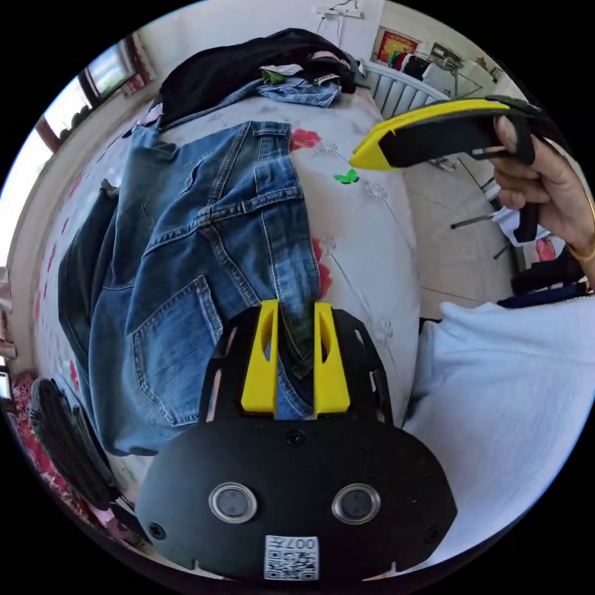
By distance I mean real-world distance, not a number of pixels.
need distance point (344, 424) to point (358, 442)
0.8 cm
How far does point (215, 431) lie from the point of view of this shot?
4.5 cm
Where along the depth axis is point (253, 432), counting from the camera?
4.7 cm
